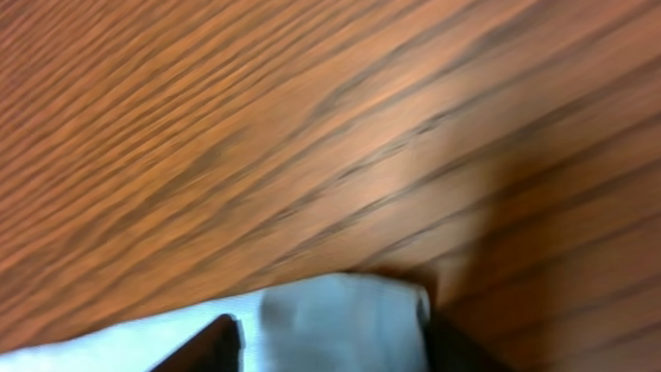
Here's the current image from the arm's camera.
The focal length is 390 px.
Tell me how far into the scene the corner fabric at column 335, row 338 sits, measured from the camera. About 10.4 cm from the camera.
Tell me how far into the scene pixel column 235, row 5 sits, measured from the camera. About 11.1 cm from the camera.
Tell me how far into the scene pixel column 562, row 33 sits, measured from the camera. About 8.6 cm from the camera.
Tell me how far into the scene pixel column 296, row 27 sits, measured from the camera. About 10.6 cm from the camera.
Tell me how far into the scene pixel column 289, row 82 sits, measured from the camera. About 10.7 cm from the camera.
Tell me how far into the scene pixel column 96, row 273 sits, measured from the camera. About 13.3 cm from the camera.
